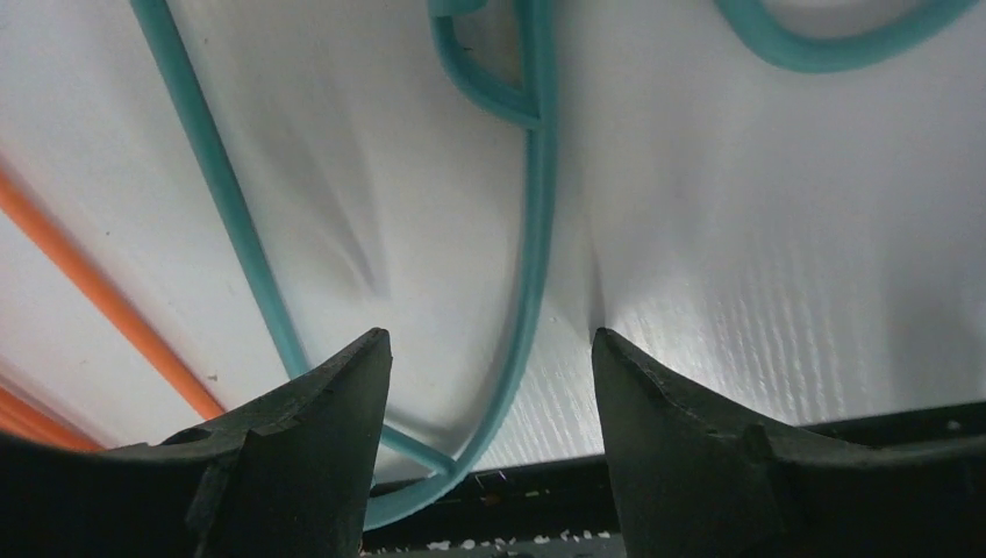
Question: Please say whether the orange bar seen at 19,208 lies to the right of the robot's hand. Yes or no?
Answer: No

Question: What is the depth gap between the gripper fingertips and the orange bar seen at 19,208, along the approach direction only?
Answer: 3.7 centimeters in the pointing direction.

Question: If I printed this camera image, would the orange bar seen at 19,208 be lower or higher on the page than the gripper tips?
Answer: In the camera image, the orange bar seen at 19,208 appears higher than the gripper tips.

